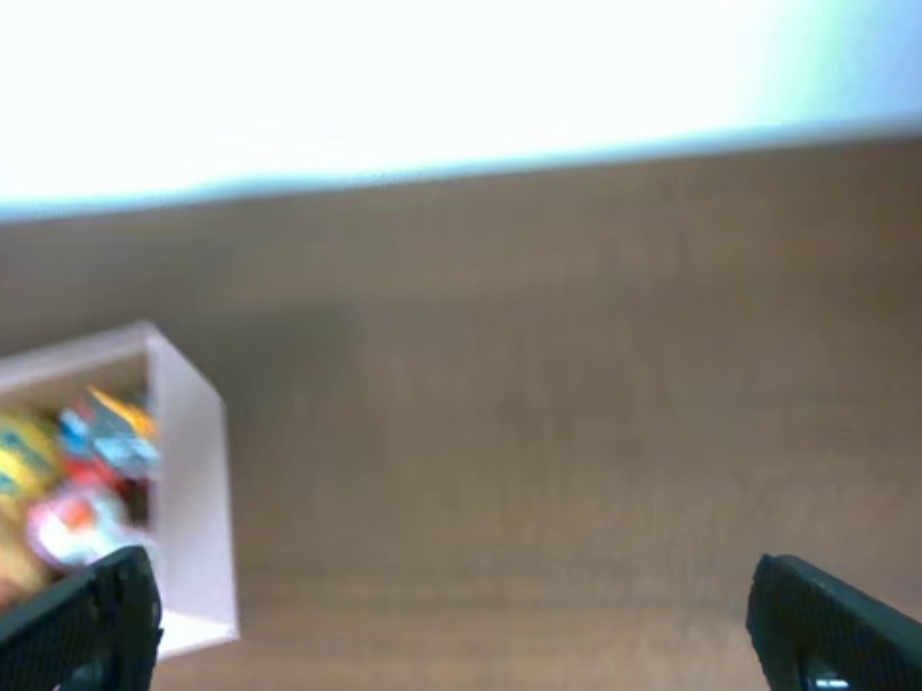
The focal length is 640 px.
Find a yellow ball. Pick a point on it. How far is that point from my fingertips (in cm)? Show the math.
Where the fingertips would meet: at (460, 583), depth ≈ 9.5 cm
Yellow ball: at (0, 449), depth ≈ 42.6 cm
Forward = object depth - fingertip depth = 42.6 - 9.5 = 33.1 cm
Right of the fingertips ≈ -31.2 cm
Down from the fingertips ≈ 3.2 cm
Straight-line distance = √(forward² + right² + down²) = √(33.1² + (-31.2)² + 3.2²) = 45.6 cm
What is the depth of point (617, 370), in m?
0.496
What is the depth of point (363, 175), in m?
0.634
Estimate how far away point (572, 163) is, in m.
0.621
